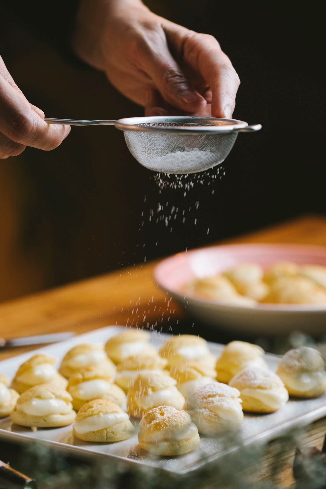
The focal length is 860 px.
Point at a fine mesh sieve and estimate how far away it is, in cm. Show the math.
Location: (175, 140)
Edges: (45, 119), (260, 128)
Apparent size = √((260 − 45)² + (128 − 119)²) = 215 px
Physical size ≈ 15.1 cm
Depth = focal length × physical size ÷ apparent size = 860 × 15.1 ÷ 215 = 60.4 cm
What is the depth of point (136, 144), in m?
0.604
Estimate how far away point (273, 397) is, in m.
0.568
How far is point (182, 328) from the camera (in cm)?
76.2
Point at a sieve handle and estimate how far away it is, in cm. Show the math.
Location: (79, 122)
Edges: (44, 120), (114, 123)
Apparent size = √((114 − 44)² + (123 − 120)²) = 70 px
Physical size ≈ 4.3 cm
Depth = focal length × physical size ÷ apparent size = 860 × 4.3 ÷ 70 = 52.8 cm
